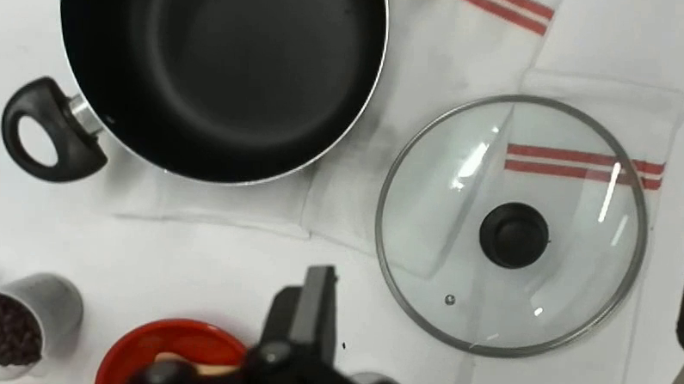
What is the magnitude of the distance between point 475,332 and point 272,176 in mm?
254

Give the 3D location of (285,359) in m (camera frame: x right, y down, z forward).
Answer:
(-0.010, 0.030, 0.112)

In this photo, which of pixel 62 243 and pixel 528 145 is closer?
pixel 528 145

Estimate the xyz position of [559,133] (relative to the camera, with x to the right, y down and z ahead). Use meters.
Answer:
(0.198, -0.053, 0.564)

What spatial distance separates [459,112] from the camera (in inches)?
22.53

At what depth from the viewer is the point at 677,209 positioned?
0.559 m

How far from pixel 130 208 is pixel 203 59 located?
160 mm

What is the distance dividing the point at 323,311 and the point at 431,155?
0.460m

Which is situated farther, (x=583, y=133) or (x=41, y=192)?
(x=41, y=192)

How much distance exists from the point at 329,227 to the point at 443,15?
22.0 centimetres

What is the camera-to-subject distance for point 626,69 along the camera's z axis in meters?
0.552

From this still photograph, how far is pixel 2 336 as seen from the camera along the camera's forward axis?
1.908 feet

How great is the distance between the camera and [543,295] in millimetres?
584

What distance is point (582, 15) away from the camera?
55.1cm

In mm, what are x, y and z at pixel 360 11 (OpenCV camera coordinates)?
(17, -156, 552)

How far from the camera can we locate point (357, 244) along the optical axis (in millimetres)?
603

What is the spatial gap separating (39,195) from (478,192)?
423 mm

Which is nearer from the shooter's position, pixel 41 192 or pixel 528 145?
pixel 528 145

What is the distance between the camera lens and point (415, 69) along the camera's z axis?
0.575 meters

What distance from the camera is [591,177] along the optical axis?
565 mm

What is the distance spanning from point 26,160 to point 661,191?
21.26 inches
